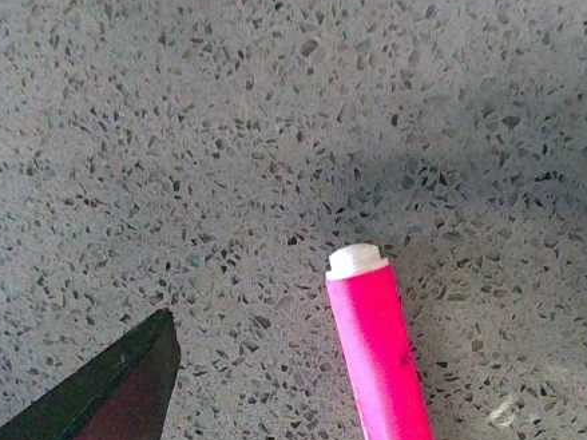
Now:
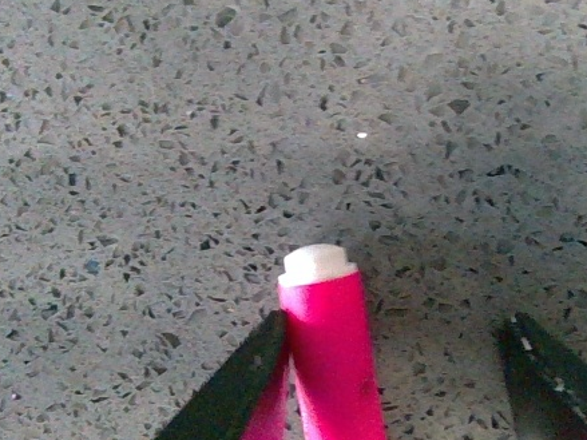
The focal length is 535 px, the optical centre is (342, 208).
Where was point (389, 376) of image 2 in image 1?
[452, 351]
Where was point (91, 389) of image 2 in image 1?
[193, 365]
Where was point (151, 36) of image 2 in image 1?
[245, 64]
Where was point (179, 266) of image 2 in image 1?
[270, 259]
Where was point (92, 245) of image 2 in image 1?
[194, 241]
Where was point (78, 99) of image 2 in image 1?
[181, 118]
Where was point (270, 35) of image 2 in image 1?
[348, 62]
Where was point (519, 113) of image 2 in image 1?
[563, 127]
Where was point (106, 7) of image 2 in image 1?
[205, 39]
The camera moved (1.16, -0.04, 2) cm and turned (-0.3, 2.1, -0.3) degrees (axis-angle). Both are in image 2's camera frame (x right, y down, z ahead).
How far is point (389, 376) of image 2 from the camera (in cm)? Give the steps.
In image 1: (452, 351)
Lens distortion: small
Corrected for the turn = (452, 351) rotated by (0.3, -2.1, 0.3) degrees = (431, 348)
Parallax in x = 431 - 389 = 42 px
Pixels from centre = 431 - 342 = 89 px
Depth = (focal length * move right - pixels from centre * move ahead) / parallax = (535 * 1.16 - 89 * 2) / 42 = (620.6 - 178) / 42 = 442.6 / 42 = 10.5 cm
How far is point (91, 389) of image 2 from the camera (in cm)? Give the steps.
In image 1: (193, 365)
Lens distortion: small
Corrected for the turn = (193, 365) rotated by (0.3, -2.1, 0.3) degrees = (171, 363)
Parallax in x = 171 - 91 = 80 px
Pixels from centre = 171 - 342 = -171 px
Depth = (focal length * move right - pixels from centre * move ahead) / parallax = (535 * 1.16 - (-171) * 2) / 80 = (620.6 - (-342)) / 80 = 962.6 / 80 = 12.0 cm
